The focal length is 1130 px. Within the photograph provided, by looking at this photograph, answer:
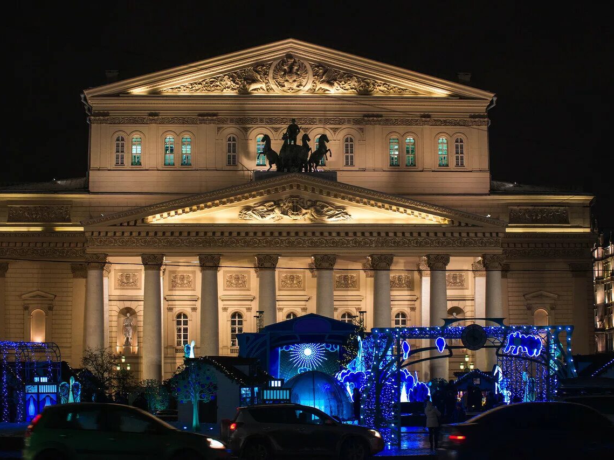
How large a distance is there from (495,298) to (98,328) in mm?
21903

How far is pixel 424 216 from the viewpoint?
6264cm

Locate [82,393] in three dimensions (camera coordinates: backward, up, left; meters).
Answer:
(-48.39, -6.97, 9.55)

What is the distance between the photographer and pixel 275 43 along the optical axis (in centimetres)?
6783

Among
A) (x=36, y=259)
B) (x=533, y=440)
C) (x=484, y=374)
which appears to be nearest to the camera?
(x=533, y=440)

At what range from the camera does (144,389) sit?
5150 cm

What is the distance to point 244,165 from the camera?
68972mm

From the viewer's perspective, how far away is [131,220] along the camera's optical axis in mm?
61581

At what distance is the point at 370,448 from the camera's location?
31.2 meters

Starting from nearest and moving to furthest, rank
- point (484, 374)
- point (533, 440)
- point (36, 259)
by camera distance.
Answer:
point (533, 440), point (484, 374), point (36, 259)

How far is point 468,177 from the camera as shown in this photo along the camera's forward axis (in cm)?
6967

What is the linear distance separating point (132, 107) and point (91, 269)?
38.7ft

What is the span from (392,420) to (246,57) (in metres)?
34.5

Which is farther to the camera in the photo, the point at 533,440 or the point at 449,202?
the point at 449,202

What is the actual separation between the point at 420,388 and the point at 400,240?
12.2m

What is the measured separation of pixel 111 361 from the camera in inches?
2321

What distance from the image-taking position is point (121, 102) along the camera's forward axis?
68.5 meters

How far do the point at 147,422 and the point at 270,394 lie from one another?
55.3 feet

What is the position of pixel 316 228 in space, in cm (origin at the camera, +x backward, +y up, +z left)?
(-6219, 10, -53)

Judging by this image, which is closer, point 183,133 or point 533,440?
point 533,440

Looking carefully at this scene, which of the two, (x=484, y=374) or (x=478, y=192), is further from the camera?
(x=478, y=192)

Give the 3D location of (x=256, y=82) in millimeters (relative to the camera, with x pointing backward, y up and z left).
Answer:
(-68903, 8955, 3044)

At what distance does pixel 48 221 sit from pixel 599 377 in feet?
120
